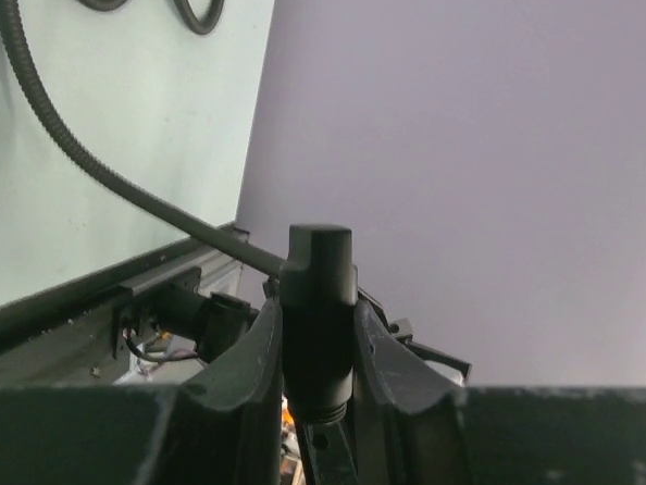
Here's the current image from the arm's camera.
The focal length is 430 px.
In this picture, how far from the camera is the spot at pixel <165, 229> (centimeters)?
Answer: 55.9 cm
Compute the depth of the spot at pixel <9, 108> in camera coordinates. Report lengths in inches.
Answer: 11.9 in
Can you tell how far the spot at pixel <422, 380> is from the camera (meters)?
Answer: 0.086 m
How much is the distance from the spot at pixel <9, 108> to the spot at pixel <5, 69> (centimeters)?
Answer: 2.6 cm
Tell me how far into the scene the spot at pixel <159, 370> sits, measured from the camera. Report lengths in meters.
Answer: 0.631 m
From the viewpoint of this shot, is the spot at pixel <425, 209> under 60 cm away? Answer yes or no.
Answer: No
